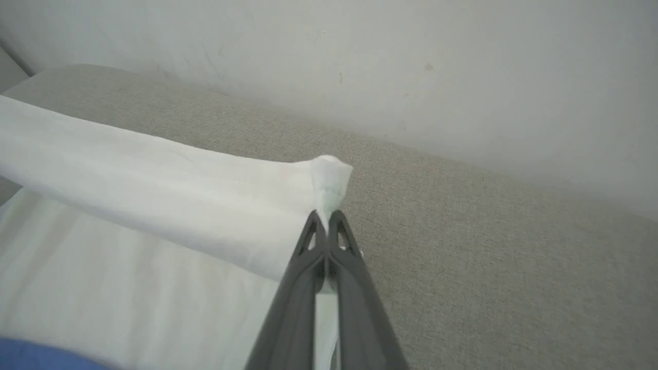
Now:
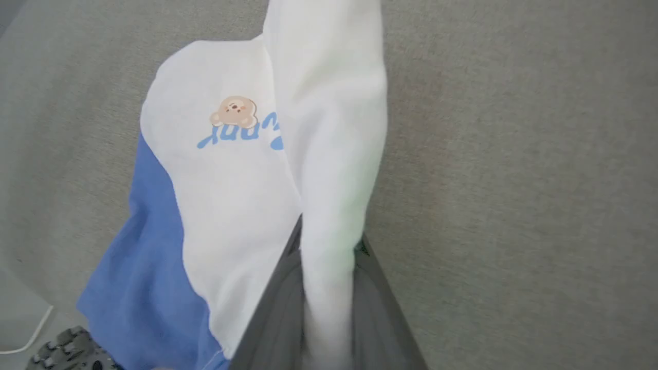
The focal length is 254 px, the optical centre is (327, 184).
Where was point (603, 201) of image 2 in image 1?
out of view
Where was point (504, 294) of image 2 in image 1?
out of view
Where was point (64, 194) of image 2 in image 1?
out of view
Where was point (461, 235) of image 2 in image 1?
out of view
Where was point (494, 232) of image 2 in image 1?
out of view
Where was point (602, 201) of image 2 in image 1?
out of view
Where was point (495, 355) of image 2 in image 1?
out of view
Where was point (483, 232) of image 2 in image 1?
out of view
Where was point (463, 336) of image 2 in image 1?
out of view
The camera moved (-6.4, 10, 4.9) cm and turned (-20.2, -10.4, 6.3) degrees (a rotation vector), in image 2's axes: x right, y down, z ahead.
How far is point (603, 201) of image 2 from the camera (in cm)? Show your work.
Same point in image 1: out of view, so can't triangulate
Depth by eye: about 12.8 cm
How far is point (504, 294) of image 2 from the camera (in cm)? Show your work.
Same point in image 1: out of view, so can't triangulate
Depth by eye: about 13.0 cm
